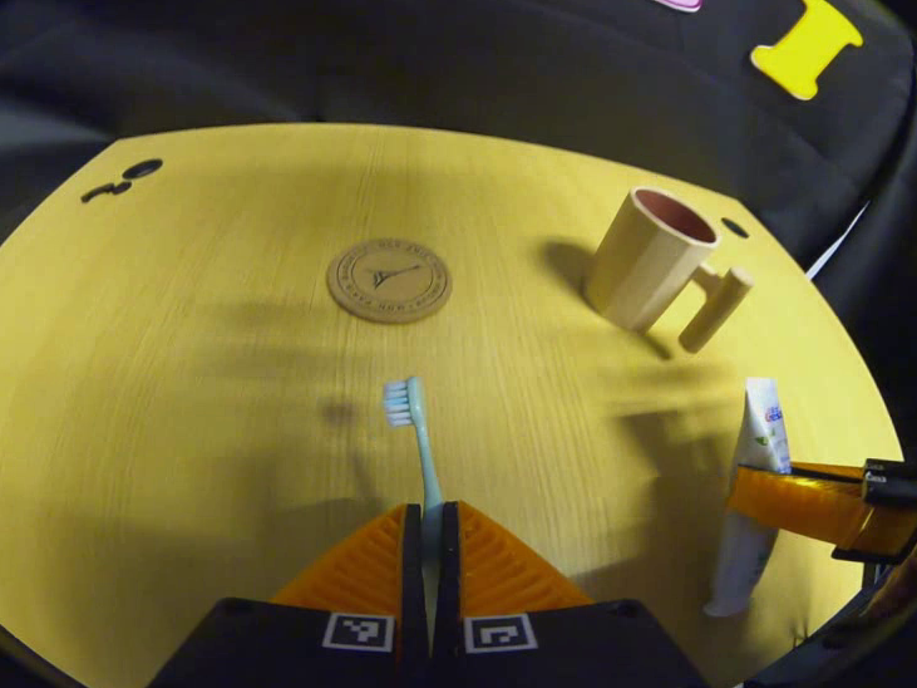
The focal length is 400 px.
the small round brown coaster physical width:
3.5 inches
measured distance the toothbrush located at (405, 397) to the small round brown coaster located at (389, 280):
5.7 inches
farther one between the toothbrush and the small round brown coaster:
The small round brown coaster
